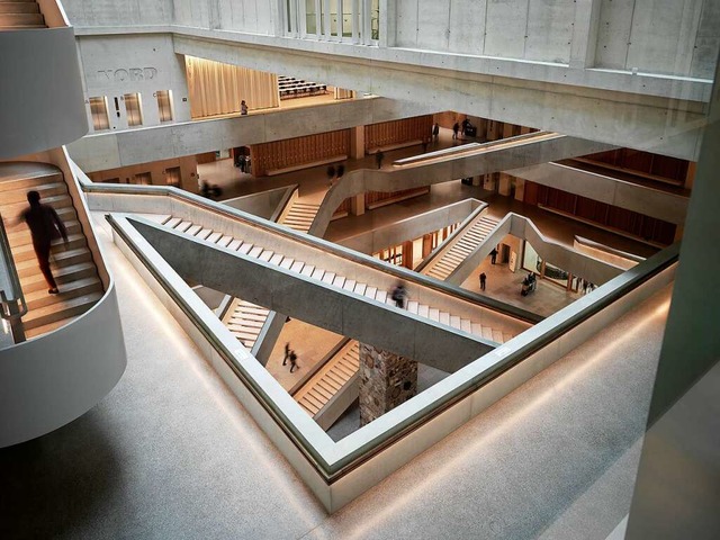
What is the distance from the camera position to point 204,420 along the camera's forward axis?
6203mm

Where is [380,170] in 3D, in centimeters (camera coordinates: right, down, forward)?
(78, -373, 2167)

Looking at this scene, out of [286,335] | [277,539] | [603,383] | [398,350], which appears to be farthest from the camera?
[286,335]

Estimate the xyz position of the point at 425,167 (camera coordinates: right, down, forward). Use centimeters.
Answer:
(246, -385, 2164)

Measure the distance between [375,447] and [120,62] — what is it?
1651 cm

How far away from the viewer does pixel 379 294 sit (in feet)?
41.6

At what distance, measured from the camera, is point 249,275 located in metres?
11.9

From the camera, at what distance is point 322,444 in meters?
5.05

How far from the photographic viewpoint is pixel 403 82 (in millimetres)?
10984

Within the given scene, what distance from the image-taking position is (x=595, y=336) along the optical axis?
7453mm

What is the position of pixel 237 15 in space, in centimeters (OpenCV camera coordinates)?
(-318, -664, 1508)

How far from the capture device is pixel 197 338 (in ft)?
24.6

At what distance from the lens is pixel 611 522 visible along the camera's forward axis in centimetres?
341

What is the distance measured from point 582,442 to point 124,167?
684 inches

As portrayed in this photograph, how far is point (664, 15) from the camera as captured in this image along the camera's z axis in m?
6.37

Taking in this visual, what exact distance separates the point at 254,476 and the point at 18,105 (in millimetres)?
3742

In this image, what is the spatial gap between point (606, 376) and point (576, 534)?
9.19 feet

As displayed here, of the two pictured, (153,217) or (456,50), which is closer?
(456,50)

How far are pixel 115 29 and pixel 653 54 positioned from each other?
15.4 meters

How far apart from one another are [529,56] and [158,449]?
704 centimetres

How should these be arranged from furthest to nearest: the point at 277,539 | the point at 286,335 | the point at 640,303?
the point at 286,335, the point at 640,303, the point at 277,539

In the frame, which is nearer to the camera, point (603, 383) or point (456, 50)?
point (603, 383)

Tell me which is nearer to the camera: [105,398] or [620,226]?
[105,398]
